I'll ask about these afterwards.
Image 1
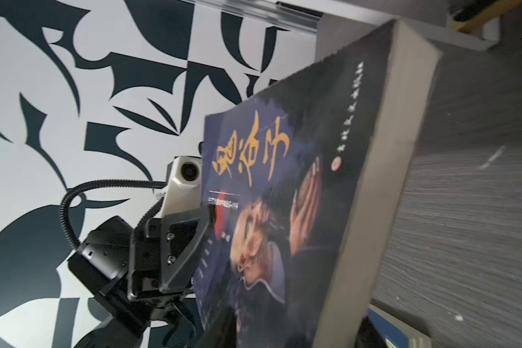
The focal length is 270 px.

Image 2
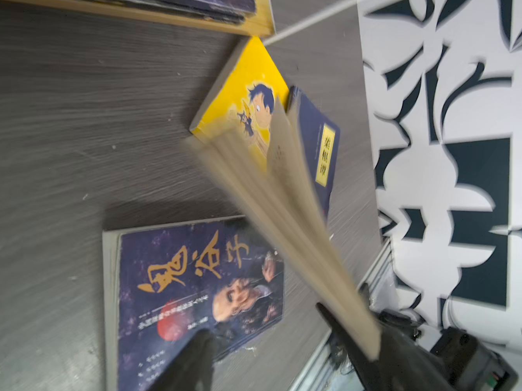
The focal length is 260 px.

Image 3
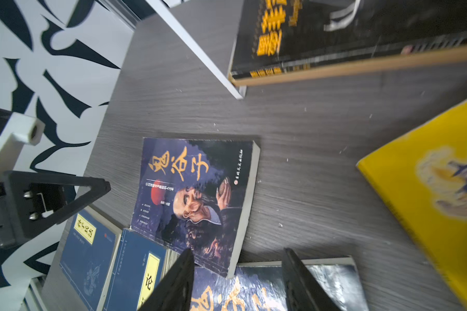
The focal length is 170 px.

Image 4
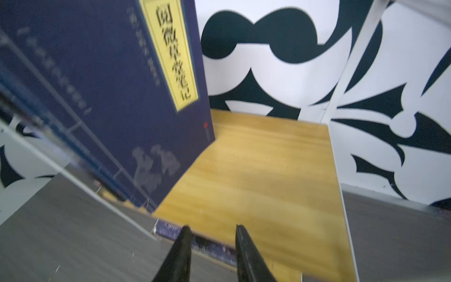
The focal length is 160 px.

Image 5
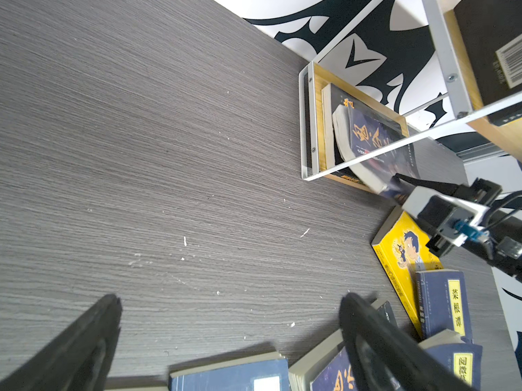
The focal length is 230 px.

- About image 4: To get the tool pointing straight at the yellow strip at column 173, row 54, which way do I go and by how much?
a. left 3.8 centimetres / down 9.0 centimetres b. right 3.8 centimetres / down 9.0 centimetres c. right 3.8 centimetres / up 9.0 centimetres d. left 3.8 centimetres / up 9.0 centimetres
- d
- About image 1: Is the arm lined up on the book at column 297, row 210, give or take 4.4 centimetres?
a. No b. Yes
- b
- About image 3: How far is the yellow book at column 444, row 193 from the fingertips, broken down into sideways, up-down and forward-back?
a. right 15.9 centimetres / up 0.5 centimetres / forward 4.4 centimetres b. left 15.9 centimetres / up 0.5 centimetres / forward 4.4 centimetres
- a
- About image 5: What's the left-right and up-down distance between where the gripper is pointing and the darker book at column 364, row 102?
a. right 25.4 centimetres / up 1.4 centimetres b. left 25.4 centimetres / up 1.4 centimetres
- a
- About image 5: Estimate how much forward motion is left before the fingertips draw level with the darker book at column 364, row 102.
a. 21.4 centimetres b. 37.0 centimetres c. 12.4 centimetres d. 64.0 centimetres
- b
